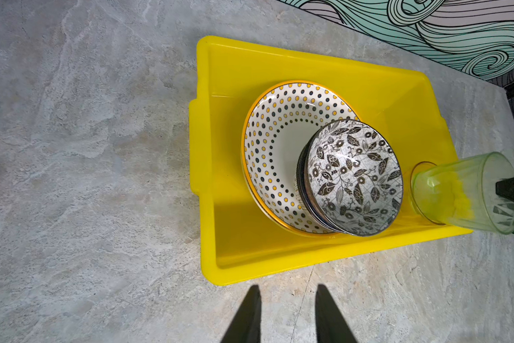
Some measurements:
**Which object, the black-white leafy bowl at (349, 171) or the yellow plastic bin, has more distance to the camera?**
The yellow plastic bin

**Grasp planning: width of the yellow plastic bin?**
24cm

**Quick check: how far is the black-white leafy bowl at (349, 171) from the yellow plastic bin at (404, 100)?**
21cm

